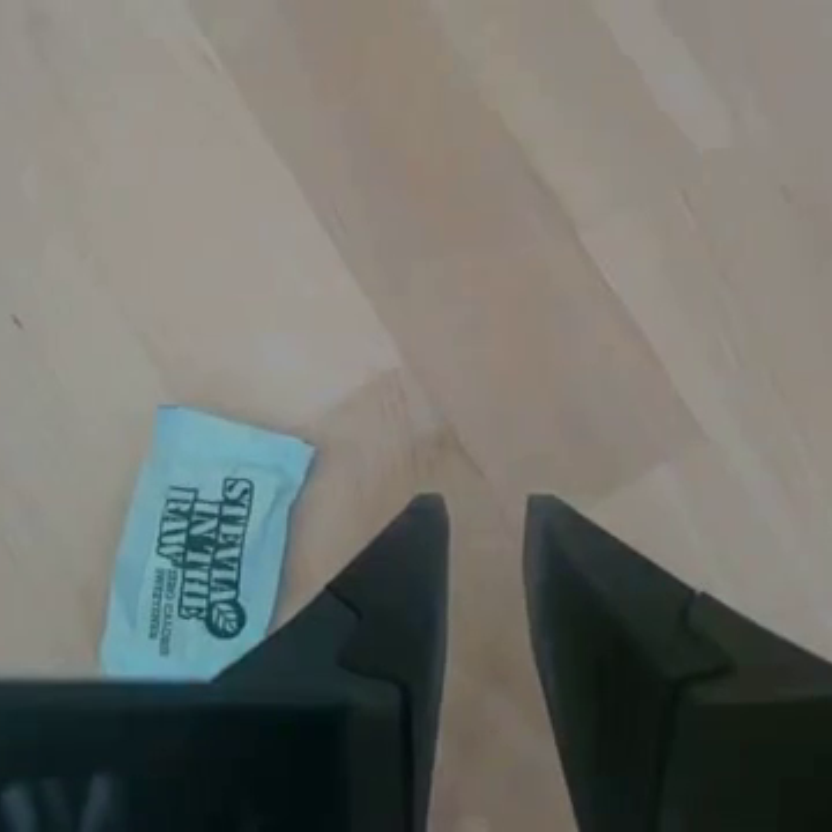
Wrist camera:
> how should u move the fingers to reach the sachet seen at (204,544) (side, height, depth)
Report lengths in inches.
2.1 in left, 1.0 in down, 1.7 in forward
